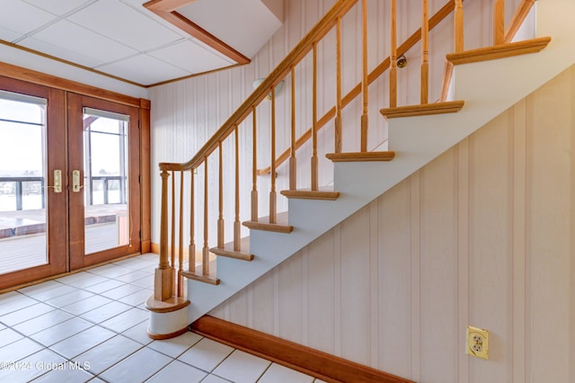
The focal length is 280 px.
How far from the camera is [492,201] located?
1.18 meters

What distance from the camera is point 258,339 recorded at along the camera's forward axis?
5.70 feet

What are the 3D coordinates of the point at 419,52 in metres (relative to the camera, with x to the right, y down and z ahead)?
(1.04, -1.10, 2.18)

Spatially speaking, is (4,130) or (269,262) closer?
(269,262)

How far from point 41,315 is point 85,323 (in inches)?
18.2

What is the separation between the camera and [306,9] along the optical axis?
2.65m

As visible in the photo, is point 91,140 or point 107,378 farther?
point 91,140

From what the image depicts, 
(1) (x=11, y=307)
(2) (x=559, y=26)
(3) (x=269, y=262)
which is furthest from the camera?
(1) (x=11, y=307)

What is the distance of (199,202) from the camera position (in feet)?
11.6

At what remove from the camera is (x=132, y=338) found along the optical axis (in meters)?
1.90

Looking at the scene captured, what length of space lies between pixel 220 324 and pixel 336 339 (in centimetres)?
82

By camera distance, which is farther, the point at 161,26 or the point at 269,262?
the point at 161,26

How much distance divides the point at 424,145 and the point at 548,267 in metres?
0.69

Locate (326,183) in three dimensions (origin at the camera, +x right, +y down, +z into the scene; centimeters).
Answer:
(37, -7, 259)

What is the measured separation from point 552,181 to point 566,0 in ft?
2.21

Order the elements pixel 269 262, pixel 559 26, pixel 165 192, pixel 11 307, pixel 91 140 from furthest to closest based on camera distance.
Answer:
pixel 91 140
pixel 11 307
pixel 165 192
pixel 269 262
pixel 559 26

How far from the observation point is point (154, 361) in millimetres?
1658

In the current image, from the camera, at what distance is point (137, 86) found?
382 centimetres

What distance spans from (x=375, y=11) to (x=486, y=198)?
1980mm

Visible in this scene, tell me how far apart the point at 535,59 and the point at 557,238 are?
705 millimetres

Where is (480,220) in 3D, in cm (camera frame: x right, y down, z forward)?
(84, 13, 120)

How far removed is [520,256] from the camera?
1.14 meters

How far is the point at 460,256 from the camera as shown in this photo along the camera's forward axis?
4.06ft
